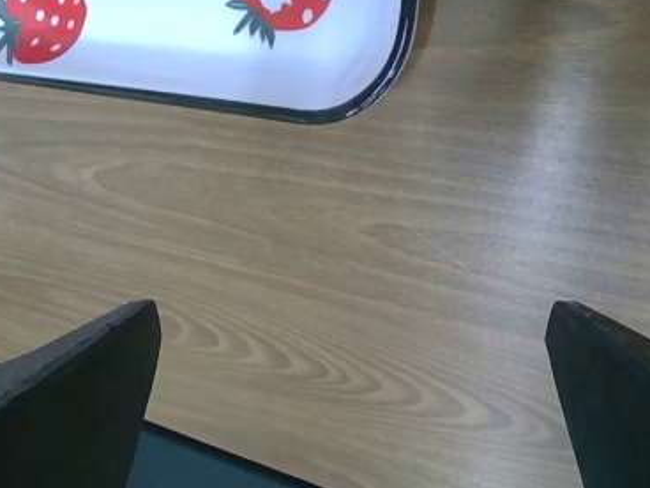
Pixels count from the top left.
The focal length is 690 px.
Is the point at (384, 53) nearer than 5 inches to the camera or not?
no
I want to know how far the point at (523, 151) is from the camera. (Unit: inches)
10.1
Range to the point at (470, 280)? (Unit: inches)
11.4
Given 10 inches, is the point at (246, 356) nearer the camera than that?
no
